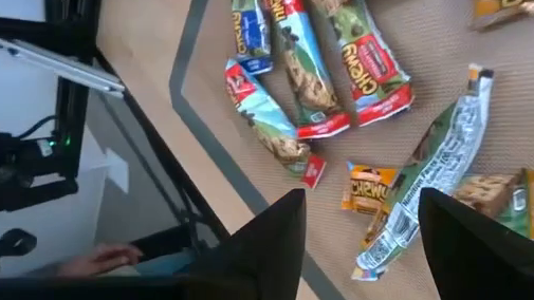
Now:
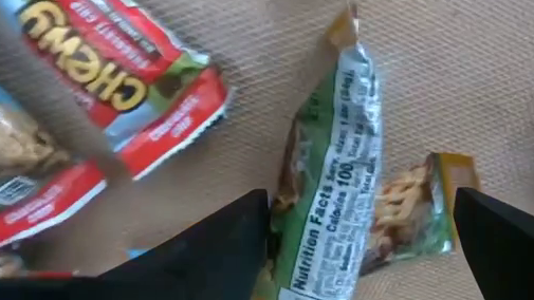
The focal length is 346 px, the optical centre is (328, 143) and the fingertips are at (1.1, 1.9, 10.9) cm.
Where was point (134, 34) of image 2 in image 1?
[380, 61]
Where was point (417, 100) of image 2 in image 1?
[531, 133]
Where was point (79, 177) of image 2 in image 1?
[340, 120]
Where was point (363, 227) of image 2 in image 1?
[445, 188]
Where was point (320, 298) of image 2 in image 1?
[412, 213]
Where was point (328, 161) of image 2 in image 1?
[439, 148]
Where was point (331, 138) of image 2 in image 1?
[445, 138]
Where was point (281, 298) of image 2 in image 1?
[395, 206]
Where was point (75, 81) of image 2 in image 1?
[352, 77]
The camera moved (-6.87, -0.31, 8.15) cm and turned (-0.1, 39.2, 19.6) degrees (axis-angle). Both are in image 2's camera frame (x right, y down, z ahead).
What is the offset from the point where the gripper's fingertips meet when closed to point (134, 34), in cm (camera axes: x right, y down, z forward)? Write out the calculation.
In image 1: (380, 61)
Lens distortion: small
Without the rotation = (380, 61) rotated by (0.1, -39.2, -19.6) degrees = (88, 77)
Shift in x = 88 - 134 = -46 px
Pixels from centre = 88 - 328 = -240 px
Depth = (focal length · move right - pixels from centre · move ahead) / shift = (346 · (-6.87) - (-240) · 8.15) / (-46) = (-2377.02 - (-1956)) / (-46) = -421.02 / (-46) = 9.2 cm
Right of the camera = (x - centre x) · depth / focal length = (134 - 328) · 9.2 / 346 = -5.2 cm
Down from the camera = (y - centre y) · depth / focal length = (34 - 143) · 9.2 / 346 = -2.9 cm
Offset = (right, down, depth) - fingertips = (-5.2, -2.9, 9.2) - (1.1, 1.9, 10.9) = (-6.3, -4.8, -1.7) cm
Between the fingers? no
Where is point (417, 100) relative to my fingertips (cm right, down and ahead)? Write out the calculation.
In image 1: (531, 133)
Lens distortion: small
Without the rotation = (531, 133) rotated by (0.1, -39.2, -19.6) degrees = (266, 113)
Shift in x = 266 - 417 = -151 px
Pixels from centre = 266 - 328 = -62 px
Depth = (focal length · move right - pixels from centre · move ahead) / shift = (346 · (-6.87) - (-62) · 8.15) / (-151) = (-2377.02 - (-505.3)) / (-151) = -1871.72 / (-151) = 12.4 cm
Right of the camera = (x - centre x) · depth / focal length = (417 - 328) · 12.4 / 346 = 3.2 cm
Down from the camera = (y - centre y) · depth / focal length = (100 - 143) · 12.4 / 346 = -1.5 cm
Offset = (right, down, depth) - fingertips = (3.2, -1.5, 12.4) - (1.1, 1.9, 10.9) = (2.1, -3.4, 1.5) cm
Between the fingers? no
